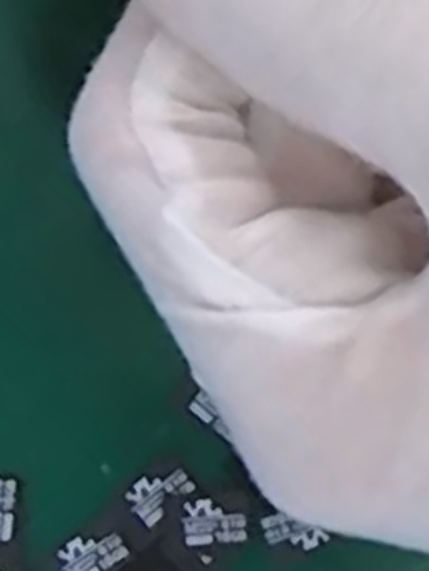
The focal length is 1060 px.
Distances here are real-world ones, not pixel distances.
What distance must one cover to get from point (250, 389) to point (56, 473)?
0.077m

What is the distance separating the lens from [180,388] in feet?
0.617

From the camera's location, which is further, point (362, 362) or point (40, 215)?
point (40, 215)

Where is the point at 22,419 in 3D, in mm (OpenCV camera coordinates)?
(-33, 24, 191)

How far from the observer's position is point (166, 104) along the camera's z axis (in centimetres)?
12.4

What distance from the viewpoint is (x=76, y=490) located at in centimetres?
18.7

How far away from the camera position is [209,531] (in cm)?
18.1

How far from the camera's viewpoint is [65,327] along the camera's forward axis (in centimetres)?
19.3

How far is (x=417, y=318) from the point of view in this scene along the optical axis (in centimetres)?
11.4

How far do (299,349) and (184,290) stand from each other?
0.015 meters

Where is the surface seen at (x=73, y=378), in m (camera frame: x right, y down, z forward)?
(-0.025, 0.017, 0.191)

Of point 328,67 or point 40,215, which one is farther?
point 40,215

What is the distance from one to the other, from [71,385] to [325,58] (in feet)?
0.329

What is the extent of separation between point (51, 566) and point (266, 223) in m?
0.090

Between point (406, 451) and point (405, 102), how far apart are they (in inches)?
1.46

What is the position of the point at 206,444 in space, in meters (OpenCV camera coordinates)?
(-0.001, 0.028, 0.185)

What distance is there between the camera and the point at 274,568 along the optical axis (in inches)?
7.06

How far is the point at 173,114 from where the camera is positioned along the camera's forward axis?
12.4 centimetres

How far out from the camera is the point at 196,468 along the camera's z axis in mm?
185
